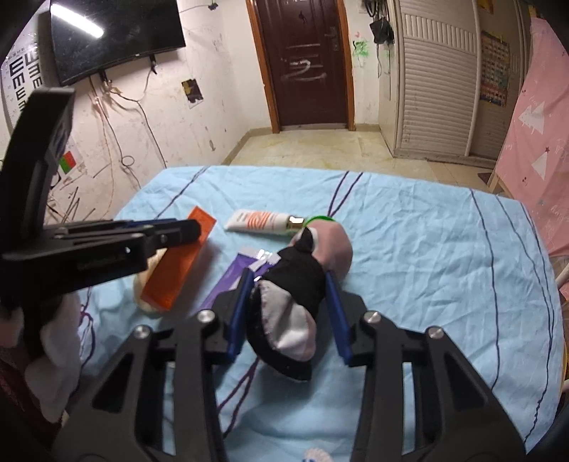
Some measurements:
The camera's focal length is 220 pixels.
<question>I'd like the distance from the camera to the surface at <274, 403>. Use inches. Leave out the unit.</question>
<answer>3.8</answer>
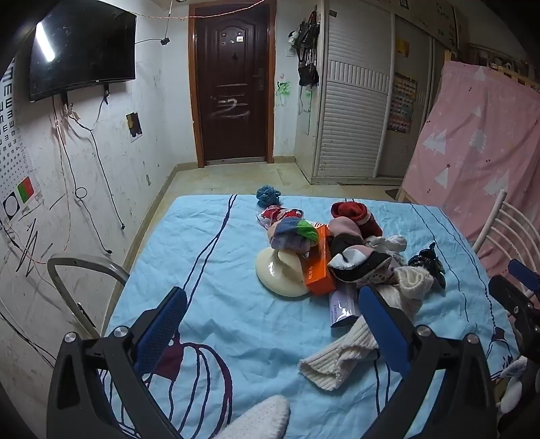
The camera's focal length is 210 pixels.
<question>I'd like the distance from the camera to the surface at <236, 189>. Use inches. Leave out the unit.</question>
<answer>75.5</answer>
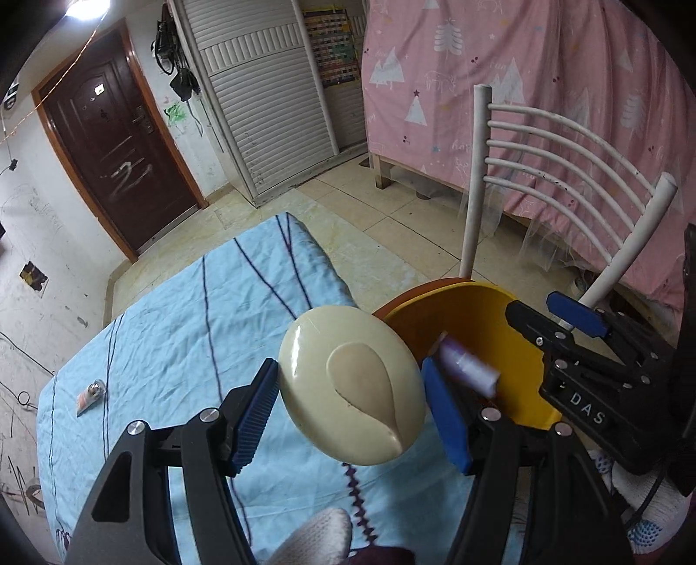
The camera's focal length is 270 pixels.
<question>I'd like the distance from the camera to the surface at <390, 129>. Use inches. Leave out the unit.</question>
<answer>47.4</answer>
